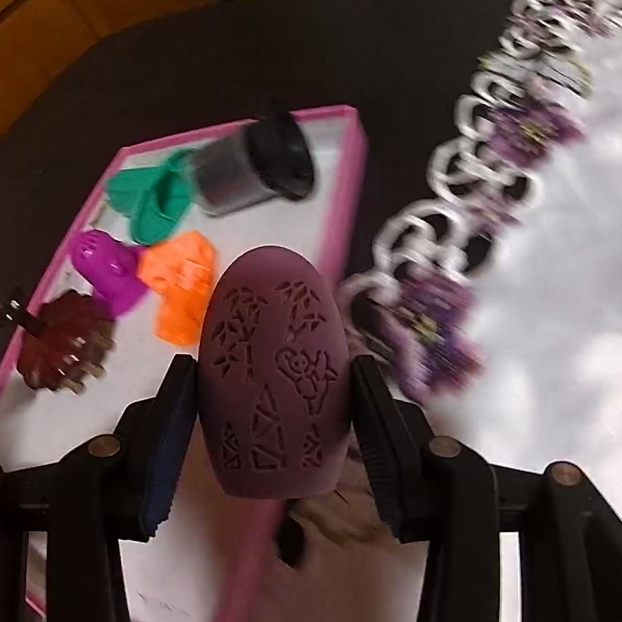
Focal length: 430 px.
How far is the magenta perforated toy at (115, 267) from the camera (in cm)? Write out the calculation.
Actual span ≈ 5.3 cm
Opposite edges: (89, 229), (139, 302)
Span in the image = √((139 - 89)² + (302 - 229)²) = 88 px
Depth = focal length × actual span / span in the image = 430 × 5.3 / 88 = 25.9 cm
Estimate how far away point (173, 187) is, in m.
0.270
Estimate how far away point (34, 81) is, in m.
0.715
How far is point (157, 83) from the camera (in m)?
0.427
